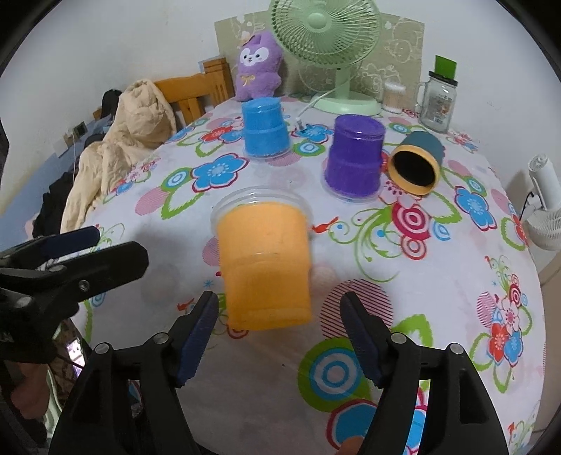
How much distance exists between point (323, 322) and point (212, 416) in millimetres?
111

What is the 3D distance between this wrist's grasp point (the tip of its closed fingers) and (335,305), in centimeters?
5.4

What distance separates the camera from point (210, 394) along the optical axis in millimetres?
122

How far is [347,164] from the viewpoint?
0.659 feet

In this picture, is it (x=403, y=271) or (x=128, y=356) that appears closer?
(x=128, y=356)

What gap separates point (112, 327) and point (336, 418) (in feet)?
0.707

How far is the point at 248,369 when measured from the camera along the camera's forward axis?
0.440 feet

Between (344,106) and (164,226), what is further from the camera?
(344,106)

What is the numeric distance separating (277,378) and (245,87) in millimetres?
626

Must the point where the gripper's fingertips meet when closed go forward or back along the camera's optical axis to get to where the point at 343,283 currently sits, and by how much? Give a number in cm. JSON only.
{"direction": "forward", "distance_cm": 4.0}

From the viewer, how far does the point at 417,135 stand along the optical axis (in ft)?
0.744

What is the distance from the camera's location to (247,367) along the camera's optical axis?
13.5 cm

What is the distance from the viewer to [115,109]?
0.603 meters

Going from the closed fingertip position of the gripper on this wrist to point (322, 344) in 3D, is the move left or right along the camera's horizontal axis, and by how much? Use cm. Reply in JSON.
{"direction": "right", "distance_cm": 3.1}

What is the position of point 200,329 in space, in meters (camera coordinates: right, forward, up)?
(-0.035, 0.086, -0.040)

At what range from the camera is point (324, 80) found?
486 mm

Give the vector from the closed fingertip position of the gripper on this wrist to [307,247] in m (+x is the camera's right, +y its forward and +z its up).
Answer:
(0.017, 0.010, 0.031)

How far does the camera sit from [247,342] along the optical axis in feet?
0.484

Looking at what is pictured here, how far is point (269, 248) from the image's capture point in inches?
4.83

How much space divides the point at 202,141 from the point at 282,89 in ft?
1.171

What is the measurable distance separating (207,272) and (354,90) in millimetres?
603

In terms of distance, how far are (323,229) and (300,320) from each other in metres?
0.110

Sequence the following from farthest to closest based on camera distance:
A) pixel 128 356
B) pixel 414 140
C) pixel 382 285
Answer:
pixel 414 140 → pixel 382 285 → pixel 128 356

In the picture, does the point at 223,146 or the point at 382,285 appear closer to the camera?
the point at 382,285

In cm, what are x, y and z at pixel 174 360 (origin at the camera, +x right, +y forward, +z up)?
(-3.9, 6.4, -4.5)

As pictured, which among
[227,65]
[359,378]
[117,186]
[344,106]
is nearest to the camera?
[359,378]

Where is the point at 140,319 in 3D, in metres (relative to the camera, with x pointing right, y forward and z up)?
(-0.130, 0.162, -0.075)
